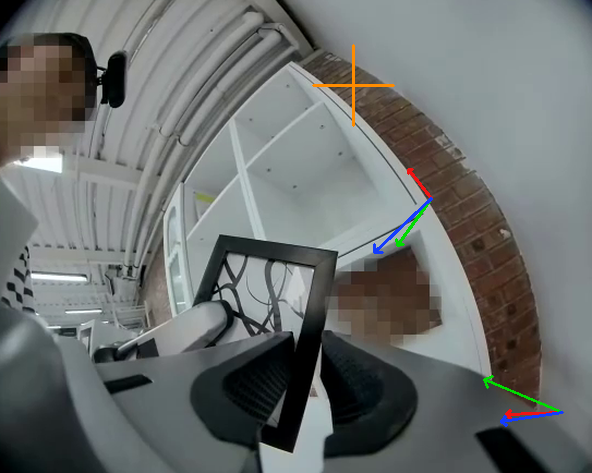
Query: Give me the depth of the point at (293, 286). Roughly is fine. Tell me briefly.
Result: Close to 11 cm.
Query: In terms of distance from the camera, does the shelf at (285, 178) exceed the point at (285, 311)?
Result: Yes.
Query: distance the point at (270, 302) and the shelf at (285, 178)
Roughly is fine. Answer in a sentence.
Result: The distance is about 46 cm.
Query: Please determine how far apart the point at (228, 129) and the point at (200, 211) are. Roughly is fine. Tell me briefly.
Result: Somewhere around 38 cm.
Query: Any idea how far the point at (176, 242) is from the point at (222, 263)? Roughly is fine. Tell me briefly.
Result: ~68 cm
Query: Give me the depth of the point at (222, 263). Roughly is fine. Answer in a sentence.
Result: The depth is 14 cm.
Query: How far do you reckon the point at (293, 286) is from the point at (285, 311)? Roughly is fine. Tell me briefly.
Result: Estimated: 2 cm.
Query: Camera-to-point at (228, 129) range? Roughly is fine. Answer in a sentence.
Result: I'd say 58 cm.
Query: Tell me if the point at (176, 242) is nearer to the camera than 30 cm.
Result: No.
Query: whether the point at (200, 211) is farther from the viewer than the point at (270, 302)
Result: Yes.
